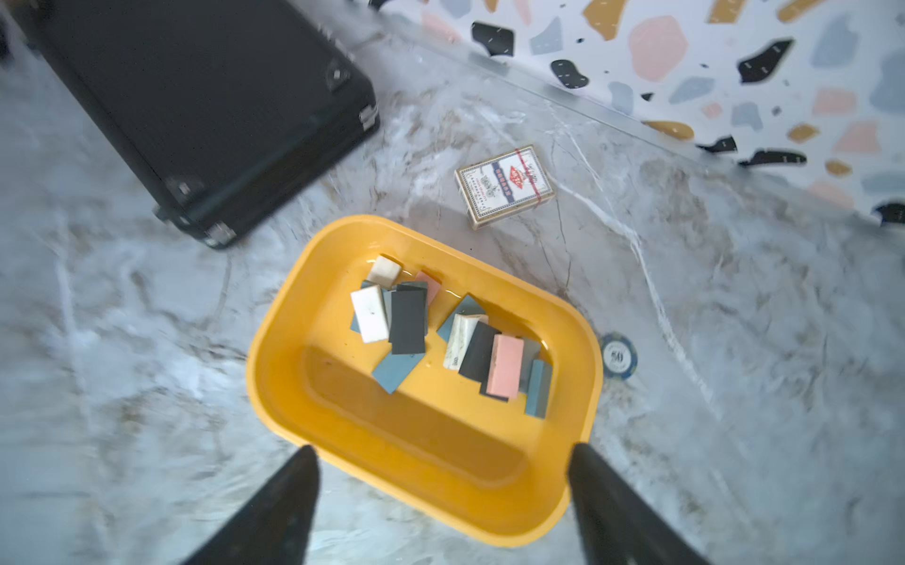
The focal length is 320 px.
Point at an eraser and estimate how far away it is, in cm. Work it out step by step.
Pixel: (408, 320)
Edge pixels: (407, 354), (409, 286)
Span in pixels = √((409 − 407)² + (354 − 286)²) = 68 px
Physical span ≈ 5.1 cm
Distance = focal length × physical span / span in pixels = 320 × 5.1 / 68 = 24.0 cm
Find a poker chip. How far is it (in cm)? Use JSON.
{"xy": [619, 356], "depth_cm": 29.8}
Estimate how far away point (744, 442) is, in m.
0.29
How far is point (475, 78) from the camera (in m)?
0.37
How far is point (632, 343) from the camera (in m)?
0.30
